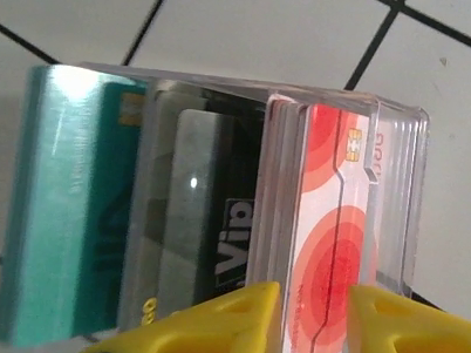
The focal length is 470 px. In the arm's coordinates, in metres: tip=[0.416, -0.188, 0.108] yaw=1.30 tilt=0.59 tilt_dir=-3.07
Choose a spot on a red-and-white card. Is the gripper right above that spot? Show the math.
Red-and-white card: pixel (338, 230)
Going straight down, the gripper lands at: (351, 259)
Offset right in the picture ≈ -0.004 m
Offset up in the picture ≈ 0.009 m
Picture right, in the arm's axes = (cos(yaw), sin(yaw)) = (cos(1.30), sin(1.30)) = (0.267, 0.964)
Picture up, in the arm's axes = (-sin(yaw), cos(yaw)) = (-0.964, 0.267)
Move = offset right * picture right + offset up * picture up = -0.004 * (0.267, 0.964) + 0.009 * (-0.964, 0.267) = (-0.010, -0.001) m
New position = tip + move = (0.416, -0.188) + (-0.010, -0.001) = (0.406, -0.189) m
Distance to move = sqrt((-0.010)^2 + (-0.001)^2) = 0.010 m
Lined up (within 0.02 m)? 0.010 < 0.02, so yes
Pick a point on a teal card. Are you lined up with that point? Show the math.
Teal card: pixel (57, 206)
Going straight down, the gripper lands at: (351, 259)
Offset right in the picture ≈ -0.085 m
Offset up in the picture ≈ 0.017 m
Picture right, in the arm's axes = (cos(yaw), sin(yaw)) = (cos(1.30), sin(1.30)) = (0.267, 0.964)
Picture up, in the arm's axes = (-sin(yaw), cos(yaw)) = (-0.964, 0.267)
Move = offset right * picture right + offset up * picture up = -0.085 * (0.267, 0.964) + 0.017 * (-0.964, 0.267) = (-0.039, -0.077) m
New position = tip + move = (0.416, -0.188) + (-0.039, -0.077) = (0.377, -0.265) m
Distance to move = sqrt((-0.039)^2 + (-0.077)^2) = 0.086 m
Lined up (within 0.02 m)? 0.086 >= 0.02, so no
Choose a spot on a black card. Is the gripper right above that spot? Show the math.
Black card: pixel (209, 206)
Going straight down, the gripper lands at: (351, 259)
Offset right in the picture ≈ -0.043 m
Offset up in the picture ≈ 0.017 m
Picture right, in the arm's axes = (cos(yaw), sin(yaw)) = (cos(1.30), sin(1.30)) = (0.267, 0.964)
Picture up, in the arm's axes = (-sin(yaw), cos(yaw)) = (-0.964, 0.267)
Move = offset right * picture right + offset up * picture up = -0.043 * (0.267, 0.964) + 0.017 * (-0.964, 0.267) = (-0.028, -0.037) m
New position = tip + move = (0.416, -0.188) + (-0.028, -0.037) = (0.388, -0.225) m
Distance to move = sqrt((-0.028)^2 + (-0.037)^2) = 0.046 m
Lined up (within 0.02 m)? 0.046 >= 0.02, so no
